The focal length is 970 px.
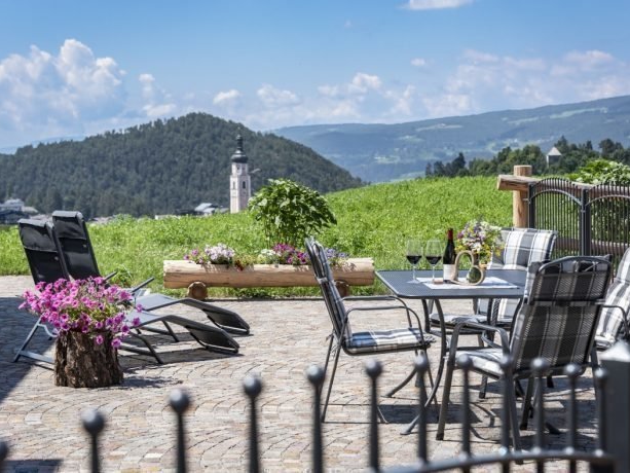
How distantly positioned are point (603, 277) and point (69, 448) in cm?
305

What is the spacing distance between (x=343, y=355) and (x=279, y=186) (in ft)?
17.0

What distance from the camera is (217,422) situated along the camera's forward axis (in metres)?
5.91

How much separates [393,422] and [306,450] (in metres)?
0.88

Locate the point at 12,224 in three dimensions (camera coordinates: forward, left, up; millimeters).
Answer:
(24618, 7663, 300)

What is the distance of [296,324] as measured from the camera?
10159 millimetres

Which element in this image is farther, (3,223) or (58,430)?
(3,223)

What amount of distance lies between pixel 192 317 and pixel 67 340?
12.8 ft

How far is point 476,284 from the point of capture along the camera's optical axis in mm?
6527

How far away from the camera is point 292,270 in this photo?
12.0m

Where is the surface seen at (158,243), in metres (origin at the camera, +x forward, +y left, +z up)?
(19.13, 3.08, -0.13)

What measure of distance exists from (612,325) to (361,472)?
2.36 metres

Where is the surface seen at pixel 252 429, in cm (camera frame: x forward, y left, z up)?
(212, 14, -42)

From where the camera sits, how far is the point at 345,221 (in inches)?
874

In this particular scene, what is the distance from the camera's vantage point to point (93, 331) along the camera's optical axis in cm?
692

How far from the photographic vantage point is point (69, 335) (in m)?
7.00

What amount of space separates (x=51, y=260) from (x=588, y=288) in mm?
4594

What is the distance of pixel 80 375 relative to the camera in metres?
6.97

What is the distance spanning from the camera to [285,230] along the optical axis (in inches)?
510

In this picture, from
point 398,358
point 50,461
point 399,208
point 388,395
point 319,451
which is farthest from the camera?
point 399,208

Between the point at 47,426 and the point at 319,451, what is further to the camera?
the point at 47,426

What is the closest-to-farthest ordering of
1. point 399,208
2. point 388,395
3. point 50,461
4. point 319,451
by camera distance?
point 319,451, point 50,461, point 388,395, point 399,208

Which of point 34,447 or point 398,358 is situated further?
point 398,358
